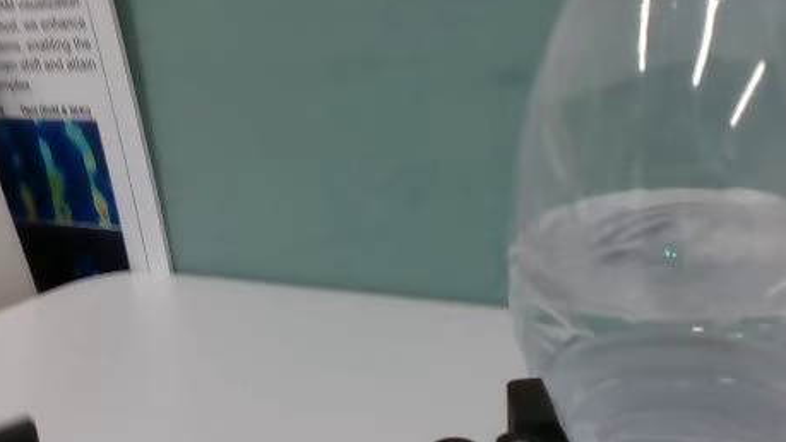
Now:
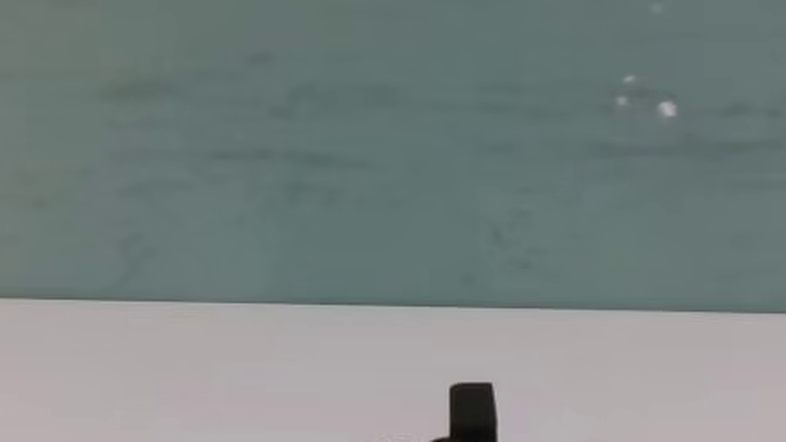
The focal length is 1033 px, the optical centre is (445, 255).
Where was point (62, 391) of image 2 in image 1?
[439, 410]
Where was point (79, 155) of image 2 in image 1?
[459, 147]
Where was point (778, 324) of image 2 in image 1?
out of view
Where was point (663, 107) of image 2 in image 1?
out of view
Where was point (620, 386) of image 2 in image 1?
out of view
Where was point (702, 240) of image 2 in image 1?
out of view
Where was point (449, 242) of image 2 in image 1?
out of view
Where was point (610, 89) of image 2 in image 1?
out of view
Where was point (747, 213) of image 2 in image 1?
out of view
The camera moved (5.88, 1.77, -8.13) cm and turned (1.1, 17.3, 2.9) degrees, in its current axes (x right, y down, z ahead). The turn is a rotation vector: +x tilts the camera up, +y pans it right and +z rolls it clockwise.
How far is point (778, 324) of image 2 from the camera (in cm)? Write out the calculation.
Same point in image 1: out of view, so can't triangulate
Depth by eye: about 61.7 cm
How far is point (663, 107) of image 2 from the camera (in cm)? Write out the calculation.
Same point in image 1: out of view, so can't triangulate
Depth by eye: about 61.2 cm
